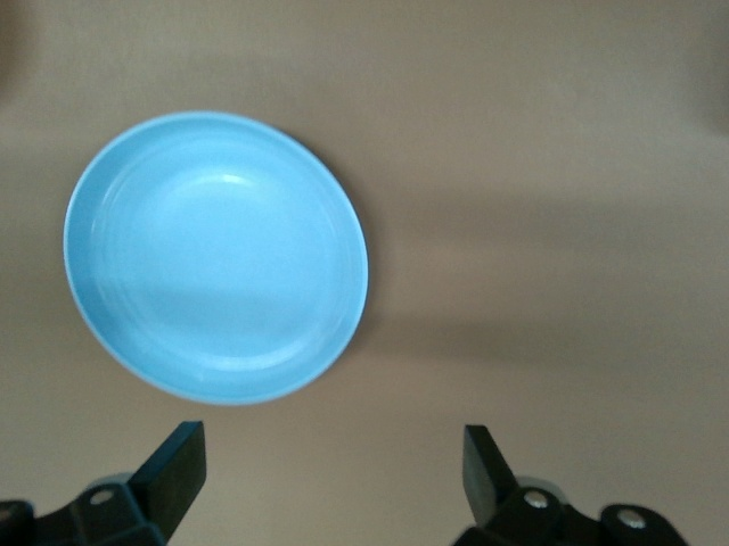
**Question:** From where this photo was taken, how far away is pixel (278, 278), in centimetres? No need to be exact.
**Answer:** 31cm

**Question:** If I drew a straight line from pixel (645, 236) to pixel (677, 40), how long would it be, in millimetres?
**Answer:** 124mm

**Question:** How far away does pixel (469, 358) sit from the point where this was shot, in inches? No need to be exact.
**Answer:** 13in

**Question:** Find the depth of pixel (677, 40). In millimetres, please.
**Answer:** 270mm

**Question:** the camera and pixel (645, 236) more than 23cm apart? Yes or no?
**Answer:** yes

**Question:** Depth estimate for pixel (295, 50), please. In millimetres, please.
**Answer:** 272mm

